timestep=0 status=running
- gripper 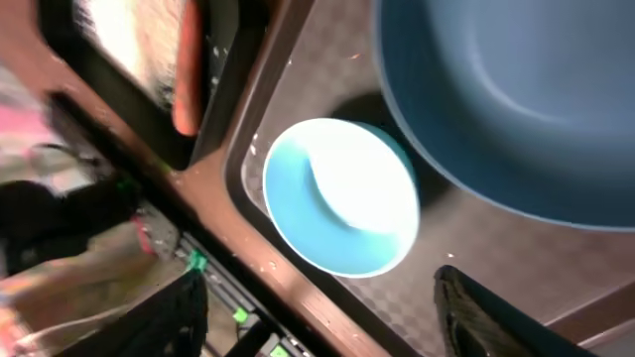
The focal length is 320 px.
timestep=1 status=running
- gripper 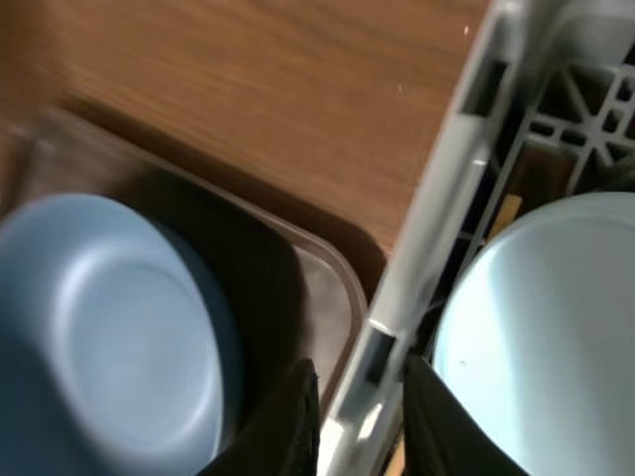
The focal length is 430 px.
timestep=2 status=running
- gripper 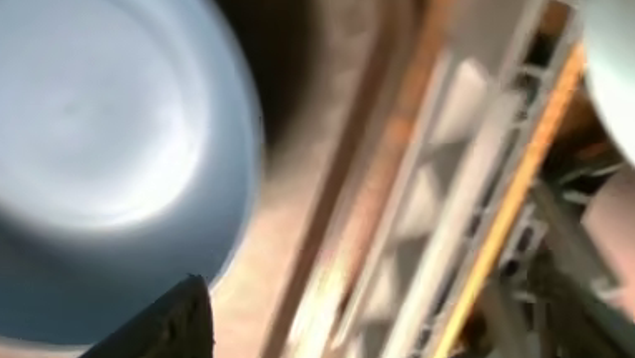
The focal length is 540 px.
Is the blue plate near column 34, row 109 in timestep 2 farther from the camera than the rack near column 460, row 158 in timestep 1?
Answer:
yes
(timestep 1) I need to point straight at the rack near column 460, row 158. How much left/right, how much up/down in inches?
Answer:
right 1.2 in / up 1.6 in
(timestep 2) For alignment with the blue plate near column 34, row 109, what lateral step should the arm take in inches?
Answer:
left 6.3 in
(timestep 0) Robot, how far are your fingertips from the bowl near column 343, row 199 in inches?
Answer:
about 7.2 in
